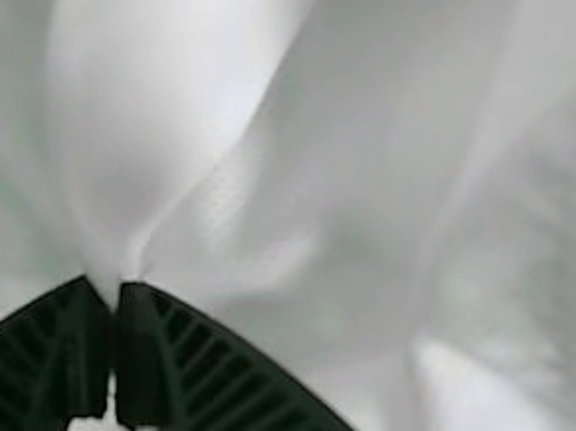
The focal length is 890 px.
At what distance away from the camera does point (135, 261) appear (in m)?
0.146

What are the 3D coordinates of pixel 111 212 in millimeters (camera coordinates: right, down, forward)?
(-29, 0, 143)

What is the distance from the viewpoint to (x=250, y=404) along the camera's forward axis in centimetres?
10.8

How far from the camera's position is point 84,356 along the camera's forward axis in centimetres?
11.8

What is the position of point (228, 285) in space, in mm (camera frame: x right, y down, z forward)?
(-10, 12, 149)

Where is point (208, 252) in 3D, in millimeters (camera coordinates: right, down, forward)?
(-13, 6, 147)

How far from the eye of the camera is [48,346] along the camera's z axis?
0.114 metres

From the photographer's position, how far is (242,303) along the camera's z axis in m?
0.150

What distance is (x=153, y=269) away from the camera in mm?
147

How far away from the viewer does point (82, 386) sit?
0.390 feet

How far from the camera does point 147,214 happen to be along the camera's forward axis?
14.4cm

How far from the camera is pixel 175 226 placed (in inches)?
5.71
